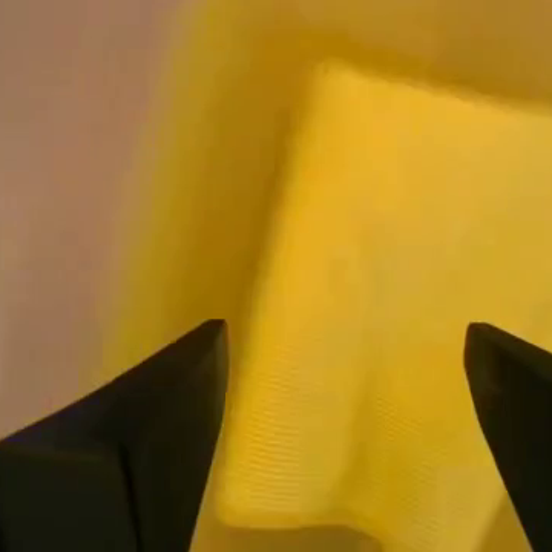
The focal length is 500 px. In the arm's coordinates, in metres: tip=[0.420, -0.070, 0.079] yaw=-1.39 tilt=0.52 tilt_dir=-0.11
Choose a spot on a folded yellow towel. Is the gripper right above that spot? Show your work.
Folded yellow towel: pixel (420, 292)
Spot straight below the gripper: (294, 351)
Gap right in the picture ~ 0.048 m
Gap up in the picture ~ 0.023 m
Picture right, in the arm's axes = (cos(yaw), sin(yaw)) = (cos(-1.39), sin(-1.39)) = (0.180, -0.984)
Picture up, in the arm's axes = (-sin(yaw), cos(yaw)) = (0.984, 0.180)
Move = gap right * picture right + gap up * picture up = 0.048 * (0.180, -0.984) + 0.023 * (0.984, 0.180) = (0.031, -0.043) m
New position = tip + move = (0.420, -0.070) + (0.031, -0.043) = (0.451, -0.113) m
Distance to move = sqrt(0.031**2 + (-0.043)**2) = 0.053 m
Lined up (within 0.02 m)? 0.053 >= 0.02, so no
